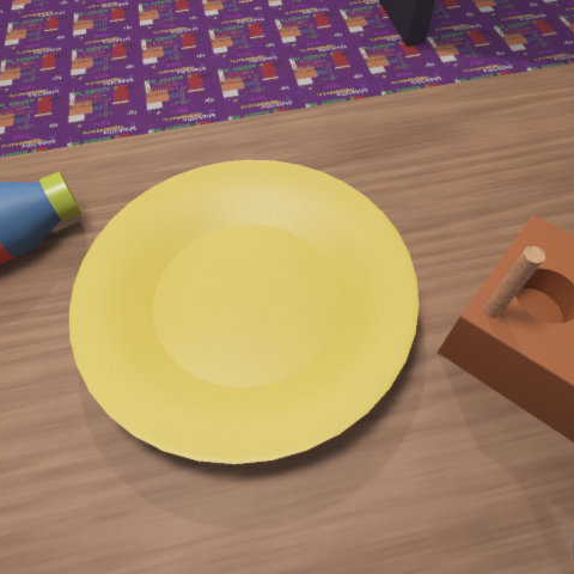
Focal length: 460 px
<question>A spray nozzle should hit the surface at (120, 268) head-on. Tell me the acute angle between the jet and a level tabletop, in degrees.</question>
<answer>66°</answer>
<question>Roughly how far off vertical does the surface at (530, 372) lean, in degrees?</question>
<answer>0°</answer>
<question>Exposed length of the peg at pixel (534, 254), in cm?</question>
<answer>4.8 centimeters</answer>
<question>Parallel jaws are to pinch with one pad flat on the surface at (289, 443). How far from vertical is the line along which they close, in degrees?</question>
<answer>22°</answer>
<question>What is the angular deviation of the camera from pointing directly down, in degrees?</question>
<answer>31°</answer>
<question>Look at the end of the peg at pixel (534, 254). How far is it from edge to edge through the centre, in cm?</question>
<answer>0.8 centimeters</answer>
